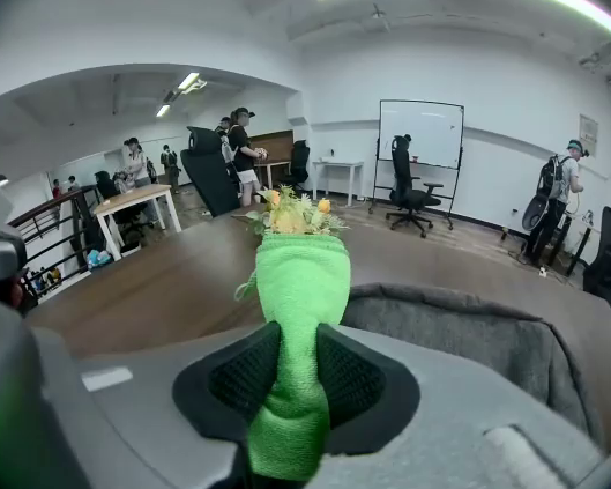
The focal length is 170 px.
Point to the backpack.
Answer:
(472, 338)

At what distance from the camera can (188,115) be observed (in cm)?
468.6

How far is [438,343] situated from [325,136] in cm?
363.1

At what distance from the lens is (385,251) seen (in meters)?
0.335

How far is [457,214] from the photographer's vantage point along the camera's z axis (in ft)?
7.496

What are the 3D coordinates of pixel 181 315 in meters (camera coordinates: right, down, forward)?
(-0.171, 0.099, 0.203)

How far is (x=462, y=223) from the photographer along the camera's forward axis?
2189mm

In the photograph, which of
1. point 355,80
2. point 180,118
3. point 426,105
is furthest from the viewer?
point 180,118

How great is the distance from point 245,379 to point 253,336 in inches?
0.88

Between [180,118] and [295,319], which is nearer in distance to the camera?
[295,319]

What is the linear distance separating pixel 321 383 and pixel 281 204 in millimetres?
310

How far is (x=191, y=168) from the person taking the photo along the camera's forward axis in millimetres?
762

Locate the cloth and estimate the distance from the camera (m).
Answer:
(297, 330), 0.097 m

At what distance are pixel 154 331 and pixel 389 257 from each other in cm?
39.7

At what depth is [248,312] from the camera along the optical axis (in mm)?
216

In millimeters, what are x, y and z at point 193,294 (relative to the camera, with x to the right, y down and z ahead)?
(-174, 79, 240)

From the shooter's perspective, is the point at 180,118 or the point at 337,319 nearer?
the point at 337,319

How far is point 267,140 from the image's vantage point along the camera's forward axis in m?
3.758

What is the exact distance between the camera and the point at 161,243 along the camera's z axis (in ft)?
1.255
